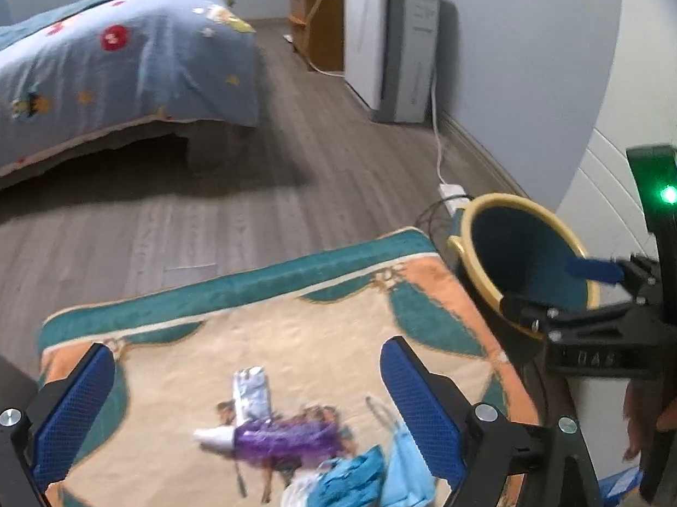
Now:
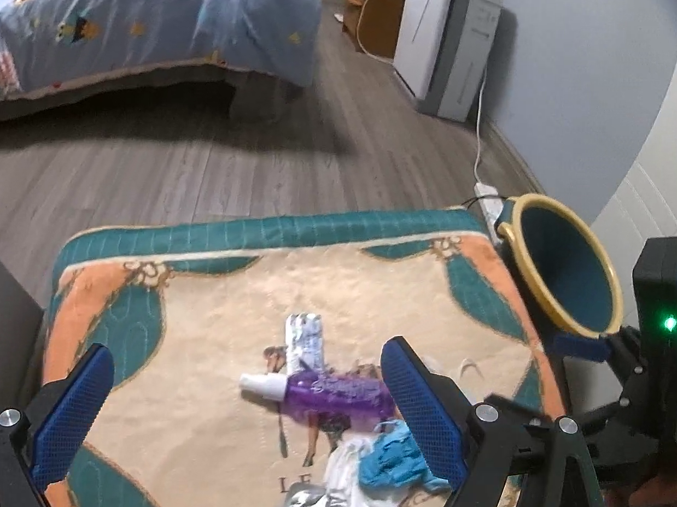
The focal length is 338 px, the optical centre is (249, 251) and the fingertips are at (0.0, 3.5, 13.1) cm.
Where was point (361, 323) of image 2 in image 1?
[305, 369]
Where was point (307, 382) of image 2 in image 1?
[252, 431]
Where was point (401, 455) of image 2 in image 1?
[344, 489]
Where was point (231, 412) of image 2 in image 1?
[194, 462]
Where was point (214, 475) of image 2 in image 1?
out of view
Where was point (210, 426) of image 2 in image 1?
[178, 476]
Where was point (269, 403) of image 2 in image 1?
[224, 452]
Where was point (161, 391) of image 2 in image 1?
[135, 450]
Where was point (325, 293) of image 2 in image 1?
[268, 345]
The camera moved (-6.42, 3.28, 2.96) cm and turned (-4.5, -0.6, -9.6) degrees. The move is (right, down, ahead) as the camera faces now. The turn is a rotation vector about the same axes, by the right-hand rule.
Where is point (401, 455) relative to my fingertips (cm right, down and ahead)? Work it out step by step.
Match in image 1: (344, 489)
Lens distortion: too large to triangulate
Depth ≈ 19.3 cm
Right of the camera ≈ 11.0 cm
Down from the camera ≈ 14.8 cm
Offset = (right, down, depth) − fingertips = (11.0, 14.8, 19.3) − (0.0, 3.5, 13.1) = (11.0, 11.3, 6.2) cm
Between the fingers? no
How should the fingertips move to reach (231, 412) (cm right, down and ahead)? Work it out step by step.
Match in image 1: (194, 462)
Lens distortion: too large to triangulate
Depth ≈ 25.1 cm
Right of the camera ≈ -1.5 cm
Down from the camera ≈ 13.1 cm
Offset = (right, down, depth) − fingertips = (-1.5, 13.1, 25.1) − (0.0, 3.5, 13.1) = (-1.5, 9.6, 12.0) cm
Between the fingers? no
